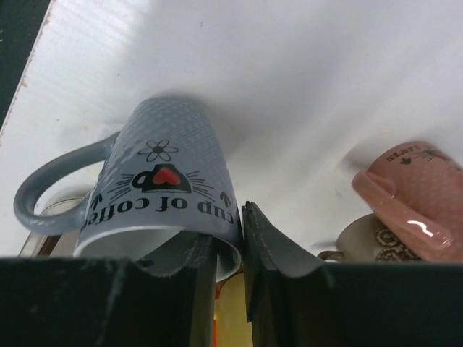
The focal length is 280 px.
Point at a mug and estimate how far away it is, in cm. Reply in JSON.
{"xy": [163, 186], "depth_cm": 10.4}
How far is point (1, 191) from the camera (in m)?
0.186
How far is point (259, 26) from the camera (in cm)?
15.3
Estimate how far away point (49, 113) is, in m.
0.162
